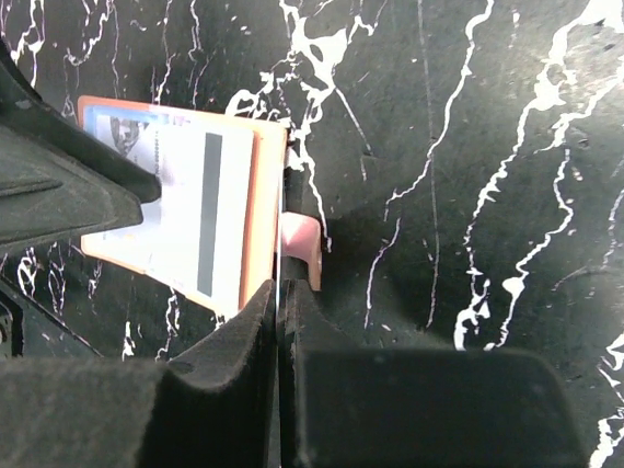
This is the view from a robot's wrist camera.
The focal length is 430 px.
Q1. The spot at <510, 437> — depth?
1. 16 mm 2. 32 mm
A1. 2

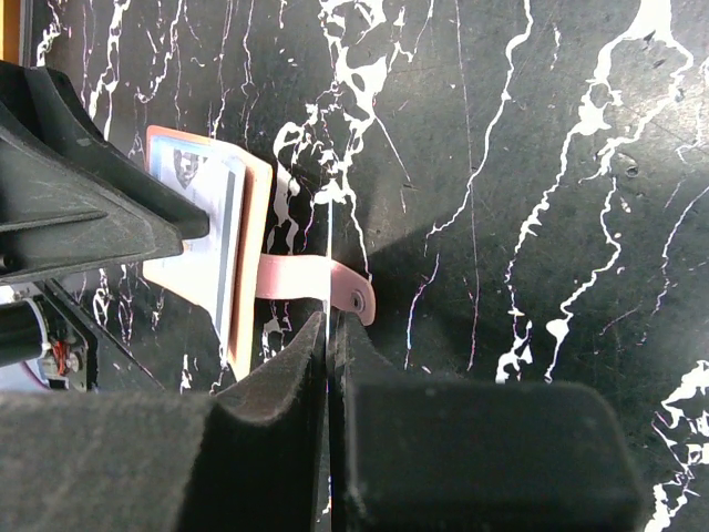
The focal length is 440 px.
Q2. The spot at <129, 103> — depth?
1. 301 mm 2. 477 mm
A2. 1

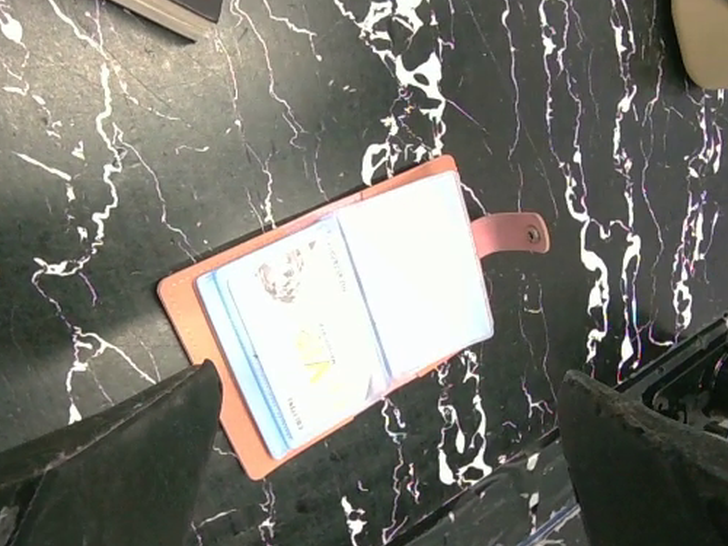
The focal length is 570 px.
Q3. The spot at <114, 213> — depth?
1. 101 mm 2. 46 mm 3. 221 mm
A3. 3

